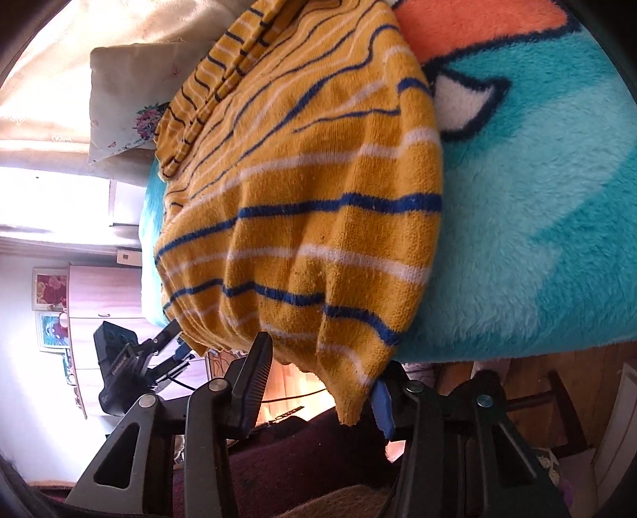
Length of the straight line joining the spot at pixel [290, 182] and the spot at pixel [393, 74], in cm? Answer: 6.6
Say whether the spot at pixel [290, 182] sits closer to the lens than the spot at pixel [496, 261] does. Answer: Nope.
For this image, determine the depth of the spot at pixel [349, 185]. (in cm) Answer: 8.9
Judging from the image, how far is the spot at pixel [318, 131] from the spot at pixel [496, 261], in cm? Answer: 8.6
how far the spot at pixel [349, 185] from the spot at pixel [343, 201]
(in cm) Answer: 0.7
